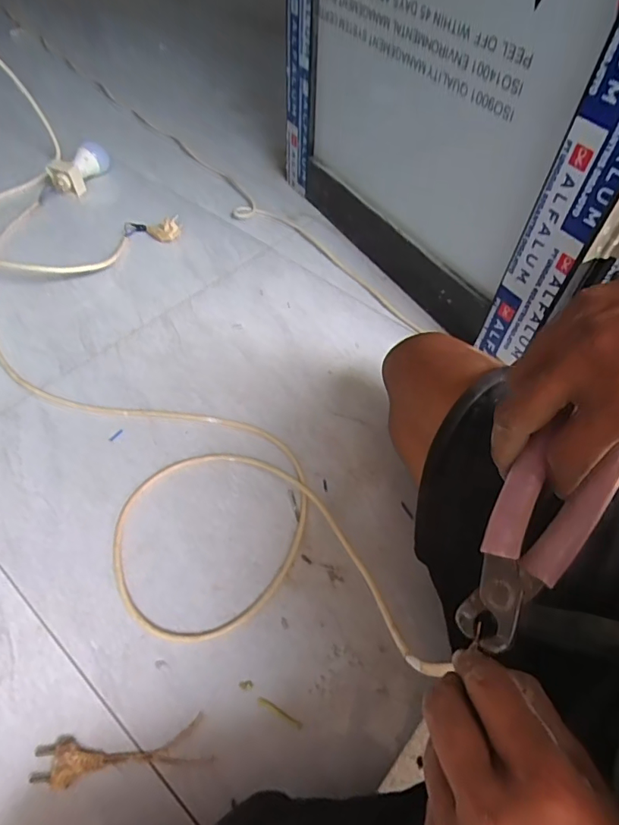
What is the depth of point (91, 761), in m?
0.408
